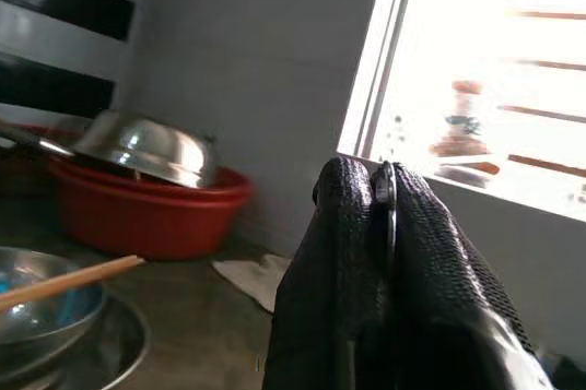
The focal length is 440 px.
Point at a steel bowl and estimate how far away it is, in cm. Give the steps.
Position in the image: (133, 141)
Edge pixels: (89, 128), (217, 167)
Size in the image = √((217 - 89)² + (167 - 128)²) = 134 px
Physical size ≈ 17.8 cm
Distance = focal length × physical size / size in the image = 440 × 17.8 / 134 = 58.4 cm
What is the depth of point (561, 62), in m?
0.778
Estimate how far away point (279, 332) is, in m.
0.062
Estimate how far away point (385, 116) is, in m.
0.799
